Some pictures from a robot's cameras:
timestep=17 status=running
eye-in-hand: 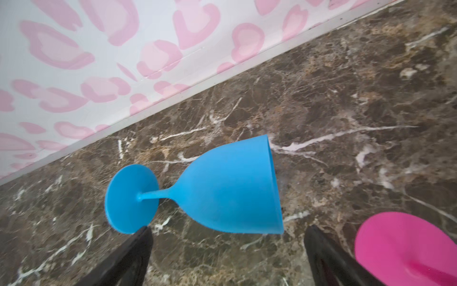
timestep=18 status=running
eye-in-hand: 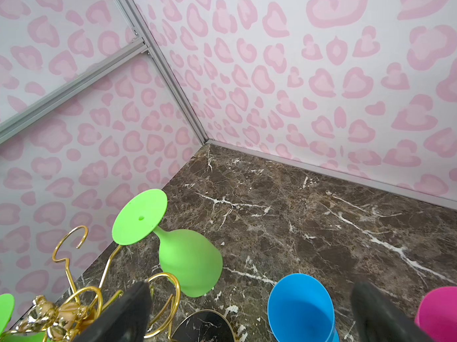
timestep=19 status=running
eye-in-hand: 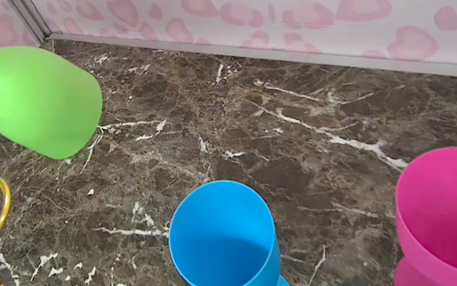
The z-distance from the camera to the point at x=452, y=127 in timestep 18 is 34.7 cm.
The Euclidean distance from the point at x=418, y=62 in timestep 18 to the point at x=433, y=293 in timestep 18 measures 31.6 cm.
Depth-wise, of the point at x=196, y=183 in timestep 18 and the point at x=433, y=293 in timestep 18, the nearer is the point at x=433, y=293 in timestep 18.
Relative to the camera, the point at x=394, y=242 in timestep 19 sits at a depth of 45.5 cm.
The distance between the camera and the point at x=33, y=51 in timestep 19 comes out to 29.0 cm.
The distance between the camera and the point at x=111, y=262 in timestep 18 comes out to 70.5 cm.
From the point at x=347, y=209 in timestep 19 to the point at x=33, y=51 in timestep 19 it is 37.1 cm.
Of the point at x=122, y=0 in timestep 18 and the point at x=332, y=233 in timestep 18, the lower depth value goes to the point at x=332, y=233 in timestep 18.
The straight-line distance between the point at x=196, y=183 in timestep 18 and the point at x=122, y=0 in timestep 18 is 55.4 cm.
